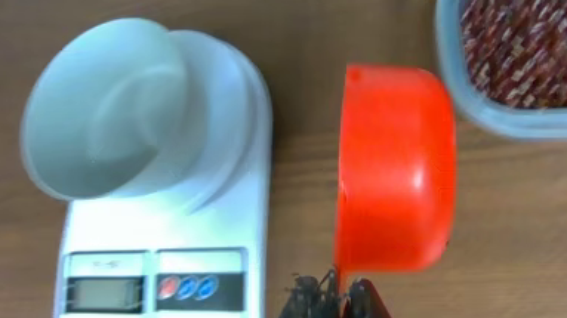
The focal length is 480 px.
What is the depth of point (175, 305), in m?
0.31
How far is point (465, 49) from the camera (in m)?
0.27
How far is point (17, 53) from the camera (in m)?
0.46
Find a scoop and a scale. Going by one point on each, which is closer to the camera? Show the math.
Scoop: at (397, 119), depth ≈ 9.7 cm
Scale: at (160, 262), depth ≈ 31.8 cm
Compare the depths: 9.7 < 31.8
Answer: scoop
